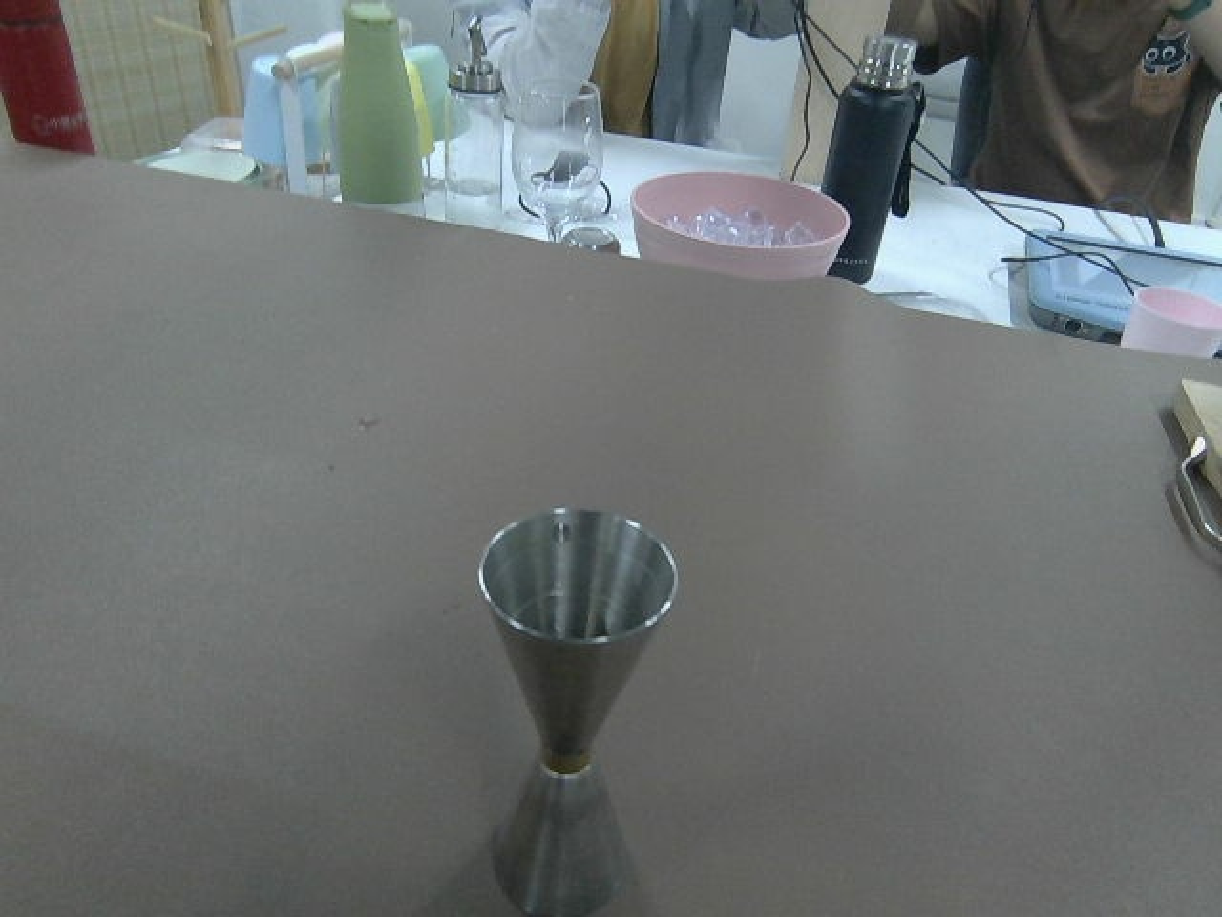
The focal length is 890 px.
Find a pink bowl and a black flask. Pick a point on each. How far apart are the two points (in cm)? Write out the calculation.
Pink bowl: at (680, 195), depth: about 86.2 cm
Black flask: at (875, 113), depth: about 81.7 cm
Offset across the image: about 18.7 cm
Depth offset = 86.2 - 81.7 = 4.5 cm
Straight-line distance = sqrt(offset across the image^2 + depth offset^2) = sqrt(18.7^2 + 4.5^2) = 19.2 cm
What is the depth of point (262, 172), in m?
0.883
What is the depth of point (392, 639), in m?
0.343
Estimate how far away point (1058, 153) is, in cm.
143.7
